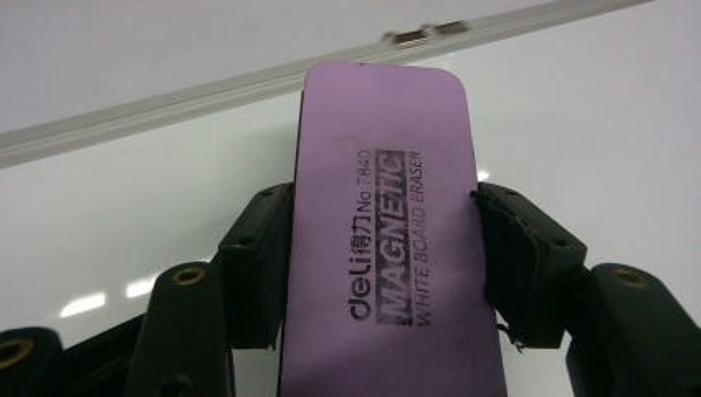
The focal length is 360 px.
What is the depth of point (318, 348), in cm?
7.2
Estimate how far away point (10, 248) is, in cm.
13.4
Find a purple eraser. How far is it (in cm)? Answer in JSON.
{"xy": [391, 323], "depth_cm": 7.6}
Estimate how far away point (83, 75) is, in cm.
18.4
